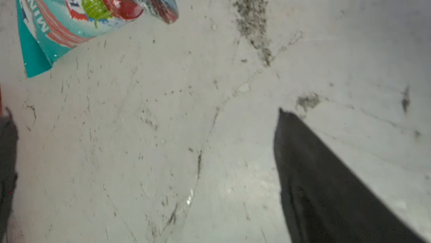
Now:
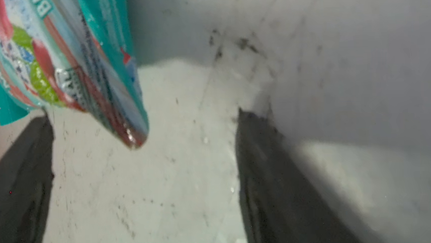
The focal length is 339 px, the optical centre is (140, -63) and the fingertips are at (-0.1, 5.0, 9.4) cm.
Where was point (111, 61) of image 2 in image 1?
out of view
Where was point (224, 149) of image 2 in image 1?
[228, 28]
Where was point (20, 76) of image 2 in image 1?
[71, 3]
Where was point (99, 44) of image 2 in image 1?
out of view
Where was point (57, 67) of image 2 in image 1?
out of view
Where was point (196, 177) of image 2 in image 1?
[209, 55]
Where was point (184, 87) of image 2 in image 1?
out of view
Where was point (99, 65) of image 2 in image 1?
out of view
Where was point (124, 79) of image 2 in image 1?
out of view
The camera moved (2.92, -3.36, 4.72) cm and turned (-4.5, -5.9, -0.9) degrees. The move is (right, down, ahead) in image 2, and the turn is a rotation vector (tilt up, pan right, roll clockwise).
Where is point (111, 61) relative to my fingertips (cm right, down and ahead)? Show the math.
Same point in image 1: out of view, so can't triangulate
Depth by eye ≈ 9.9 cm
Right of the camera ≈ -0.9 cm
Down from the camera ≈ 3.4 cm
From the fingertips = (right, down, depth) - fingertips = (-0.9, 3.4, 9.9) - (-0.1, 5.0, 9.4) = (-0.8, -1.6, 0.5) cm
Would the fingertips close on that exact spot? maybe
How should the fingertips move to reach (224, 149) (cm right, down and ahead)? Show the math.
Same point in image 1: (228, 28)
Lens distortion: small
Without the rotation = (228, 28) rotated by (4.5, 5.9, 0.9) degrees = (263, 4)
Shift in y = 4 - 149 = -145 px
Pixels from centre = 4 - (-63) = 67 px
Depth = (focal length · move down - pixels from centre · move ahead) / shift = (339 · (-3.36) - 67 · 4.72) / (-145) = (-1139.04 - 316.24) / (-145) = -1455.28 / (-145) = 10.0 cm
Right of the camera ≈ 2.5 cm
Down from the camera ≈ 5.8 cm
From the fingertips = (right, down, depth) - fingertips = (2.5, 5.8, 10.0) - (-0.1, 5.0, 9.4) = (2.6, 0.8, 0.6) cm
Would the fingertips close on that exact spot? maybe
